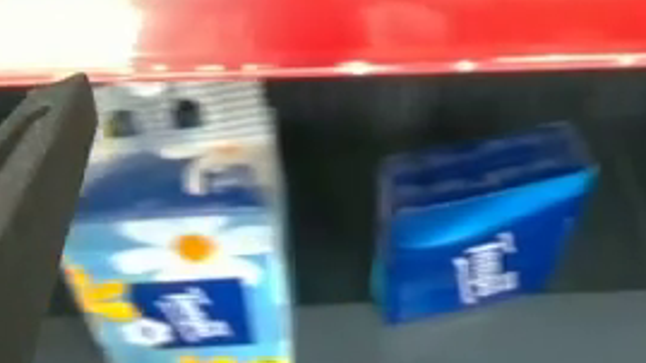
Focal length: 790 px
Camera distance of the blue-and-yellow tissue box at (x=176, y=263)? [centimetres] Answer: 50.3 cm
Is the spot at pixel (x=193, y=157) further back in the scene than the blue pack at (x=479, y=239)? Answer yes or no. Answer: no
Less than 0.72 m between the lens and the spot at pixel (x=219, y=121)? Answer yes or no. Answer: yes
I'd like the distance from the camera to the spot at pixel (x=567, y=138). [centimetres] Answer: 56.8 cm
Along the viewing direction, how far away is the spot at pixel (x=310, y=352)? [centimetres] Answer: 63.7 cm
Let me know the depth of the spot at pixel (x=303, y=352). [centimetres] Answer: 63.7 cm
